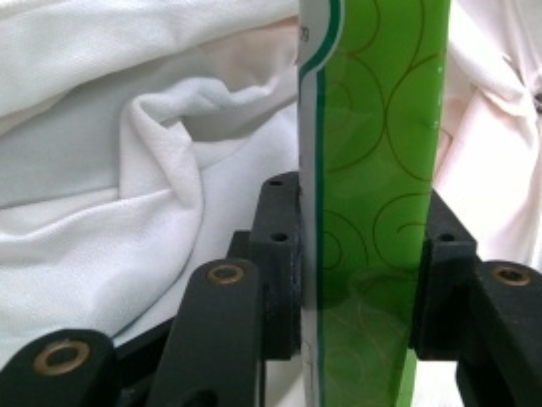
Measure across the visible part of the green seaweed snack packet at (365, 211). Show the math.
True size ~ 2.2 cm
Edge pixels: (303, 211), (427, 211)
Size in the image = 427 - 303 = 124 px
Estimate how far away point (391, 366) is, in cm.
9.1
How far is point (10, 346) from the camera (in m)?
0.129
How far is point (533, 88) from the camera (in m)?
0.195
